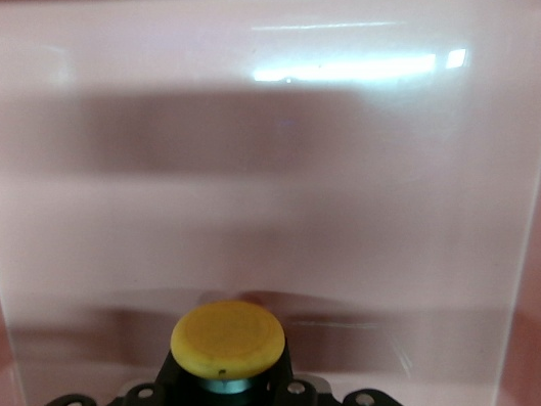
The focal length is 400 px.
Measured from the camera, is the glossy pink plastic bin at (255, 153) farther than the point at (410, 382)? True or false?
False
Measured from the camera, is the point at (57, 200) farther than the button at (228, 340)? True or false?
True
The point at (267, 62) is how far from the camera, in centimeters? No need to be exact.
That's 14 centimeters.
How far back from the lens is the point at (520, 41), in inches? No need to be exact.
5 inches.
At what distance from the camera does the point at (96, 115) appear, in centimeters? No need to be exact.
Roughly 15 centimeters.
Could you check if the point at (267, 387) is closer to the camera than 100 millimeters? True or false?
False
